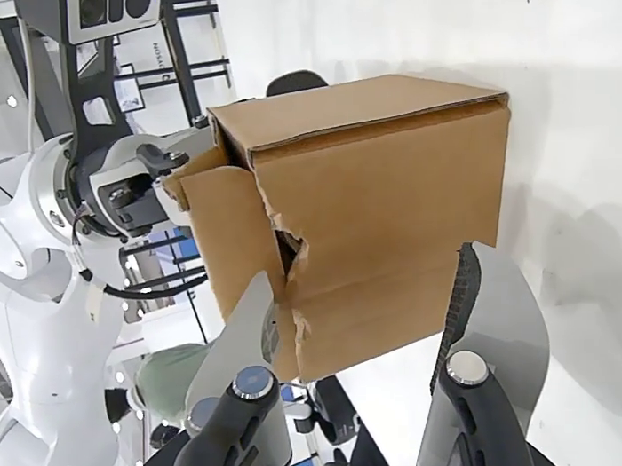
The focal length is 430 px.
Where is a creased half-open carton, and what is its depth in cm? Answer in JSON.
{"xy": [353, 193], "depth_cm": 11.2}
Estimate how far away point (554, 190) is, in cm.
12.1
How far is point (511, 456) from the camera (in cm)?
6.9
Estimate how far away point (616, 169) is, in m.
0.100
